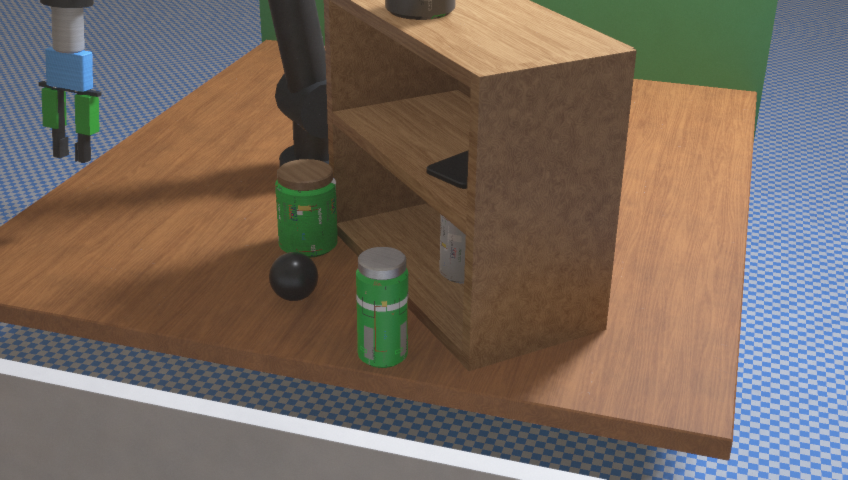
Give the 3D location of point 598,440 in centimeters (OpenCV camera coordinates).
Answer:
(35.2, 40.5, 215.6)

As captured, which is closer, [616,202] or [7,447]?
[7,447]

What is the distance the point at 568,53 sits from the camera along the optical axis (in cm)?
116.7

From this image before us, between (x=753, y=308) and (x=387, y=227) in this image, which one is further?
(x=753, y=308)

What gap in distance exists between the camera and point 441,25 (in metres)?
1.254

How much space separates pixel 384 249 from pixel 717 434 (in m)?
0.426

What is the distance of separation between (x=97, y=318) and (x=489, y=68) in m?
0.610

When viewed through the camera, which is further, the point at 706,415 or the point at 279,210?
the point at 279,210

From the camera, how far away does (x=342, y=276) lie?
4.797 ft

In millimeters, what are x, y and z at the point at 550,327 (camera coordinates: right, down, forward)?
(154, 107, 1301)

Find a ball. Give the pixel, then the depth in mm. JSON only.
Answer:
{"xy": [293, 276], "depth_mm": 1364}

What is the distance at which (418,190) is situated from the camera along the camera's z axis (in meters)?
1.286

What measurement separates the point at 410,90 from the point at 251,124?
0.513 meters

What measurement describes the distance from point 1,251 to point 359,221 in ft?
1.670

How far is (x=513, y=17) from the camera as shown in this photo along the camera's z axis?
1.286 metres

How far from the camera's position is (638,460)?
210.2 centimetres

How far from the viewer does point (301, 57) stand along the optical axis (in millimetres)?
1622

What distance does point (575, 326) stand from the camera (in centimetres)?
132.1
